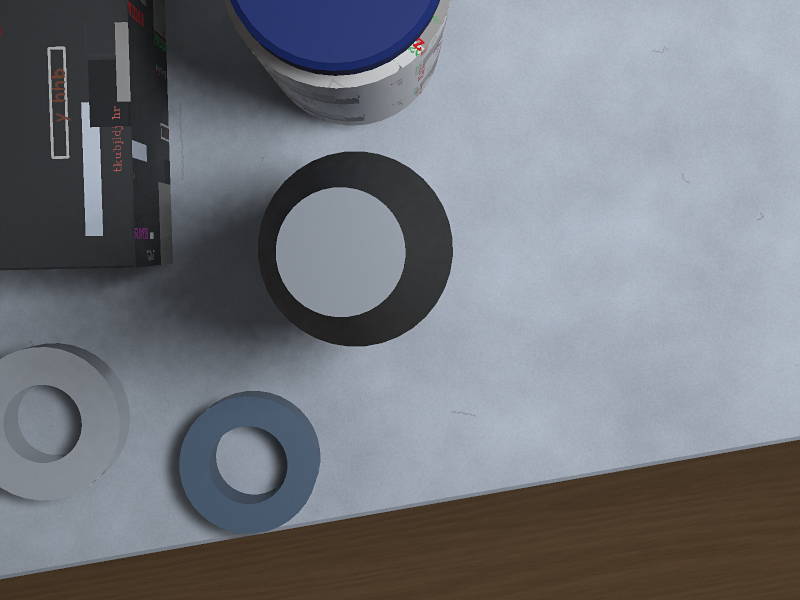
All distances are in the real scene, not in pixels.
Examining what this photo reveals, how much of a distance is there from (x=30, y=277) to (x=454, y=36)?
204mm

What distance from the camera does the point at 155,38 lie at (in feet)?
1.596

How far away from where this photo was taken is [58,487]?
500mm

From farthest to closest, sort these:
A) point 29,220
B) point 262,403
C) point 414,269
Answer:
point 262,403, point 29,220, point 414,269

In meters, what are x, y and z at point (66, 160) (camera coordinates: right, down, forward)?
(-0.119, -0.050, 0.439)

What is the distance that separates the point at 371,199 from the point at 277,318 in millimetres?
239

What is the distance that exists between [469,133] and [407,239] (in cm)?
18.4

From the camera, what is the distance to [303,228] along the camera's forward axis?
0.283 m

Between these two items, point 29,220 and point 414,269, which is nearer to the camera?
point 414,269

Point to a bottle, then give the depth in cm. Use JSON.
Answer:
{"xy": [355, 248], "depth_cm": 28.3}

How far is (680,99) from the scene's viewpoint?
51.1 centimetres

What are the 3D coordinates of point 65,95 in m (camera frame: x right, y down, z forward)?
(-0.119, -0.073, 0.438)

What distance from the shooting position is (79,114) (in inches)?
17.24

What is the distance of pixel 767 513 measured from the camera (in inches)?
52.35

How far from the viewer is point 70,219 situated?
0.440 metres

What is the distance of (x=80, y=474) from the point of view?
49.9cm

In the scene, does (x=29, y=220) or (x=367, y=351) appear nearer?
(x=29, y=220)

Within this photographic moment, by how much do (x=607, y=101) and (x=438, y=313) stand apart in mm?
113
